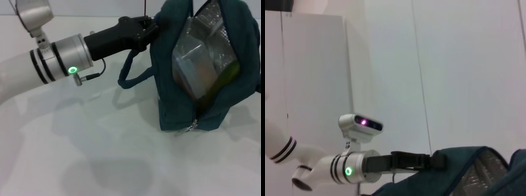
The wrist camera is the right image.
> How far from the camera would you say the point at (x=316, y=45) is?
Options: 250.2 centimetres | 143.5 centimetres | 436.4 centimetres | 82.3 centimetres
143.5 centimetres
> Could you work out the distance between the point at (x=325, y=35) and the point at (x=297, y=45)?
Options: 8.1 centimetres | 17.1 centimetres
17.1 centimetres
> i need the depth for the point at (x=447, y=24)
Options: 67.2 centimetres | 38.5 centimetres | 117.2 centimetres
67.2 centimetres
> Compute the depth of the point at (x=297, y=45) in camera coordinates.
Options: 92.5 centimetres | 61.1 centimetres | 140.0 centimetres | 40.4 centimetres
140.0 centimetres
> Tell me how far into the scene the point at (x=474, y=74) sits, measured from the camera.
Options: 129.0 centimetres | 12.8 centimetres | 27.6 centimetres | 59.7 centimetres
59.7 centimetres
